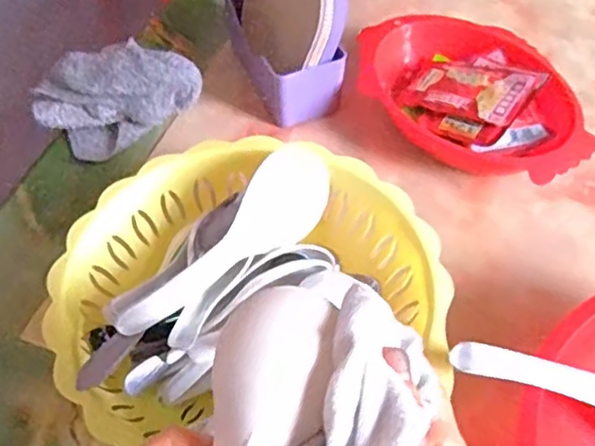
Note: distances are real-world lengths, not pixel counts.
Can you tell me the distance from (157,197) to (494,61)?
1.063 feet

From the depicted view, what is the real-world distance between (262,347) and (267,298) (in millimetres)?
23

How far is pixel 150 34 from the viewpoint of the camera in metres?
0.677

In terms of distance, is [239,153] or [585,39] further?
[585,39]

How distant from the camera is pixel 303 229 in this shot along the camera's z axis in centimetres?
47.5

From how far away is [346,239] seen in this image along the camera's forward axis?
48.2 centimetres

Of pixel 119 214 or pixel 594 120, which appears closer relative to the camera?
pixel 119 214

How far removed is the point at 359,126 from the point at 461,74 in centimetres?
9.7

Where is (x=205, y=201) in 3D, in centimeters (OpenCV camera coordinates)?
(-7.1, -1.6, 48.9)

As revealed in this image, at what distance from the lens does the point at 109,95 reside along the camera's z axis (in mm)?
558

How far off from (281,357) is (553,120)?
37.5 centimetres

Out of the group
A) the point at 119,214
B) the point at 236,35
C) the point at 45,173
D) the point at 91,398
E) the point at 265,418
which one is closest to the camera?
the point at 265,418

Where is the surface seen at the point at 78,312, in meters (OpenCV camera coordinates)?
(-0.144, 0.059, 0.417)

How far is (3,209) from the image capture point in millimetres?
537

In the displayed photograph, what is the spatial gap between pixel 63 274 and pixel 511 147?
35.1 centimetres

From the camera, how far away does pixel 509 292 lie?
0.483 m

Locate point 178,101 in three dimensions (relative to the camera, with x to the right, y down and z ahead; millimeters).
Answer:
(-107, -108, 581)

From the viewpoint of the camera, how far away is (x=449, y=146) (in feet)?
1.769

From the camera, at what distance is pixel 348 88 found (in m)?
0.608

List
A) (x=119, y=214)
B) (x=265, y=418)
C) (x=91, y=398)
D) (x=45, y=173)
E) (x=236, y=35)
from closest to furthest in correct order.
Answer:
(x=265, y=418) < (x=91, y=398) < (x=119, y=214) < (x=45, y=173) < (x=236, y=35)

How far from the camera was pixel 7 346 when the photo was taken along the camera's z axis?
1.520 ft

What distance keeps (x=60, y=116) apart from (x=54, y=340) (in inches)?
9.94
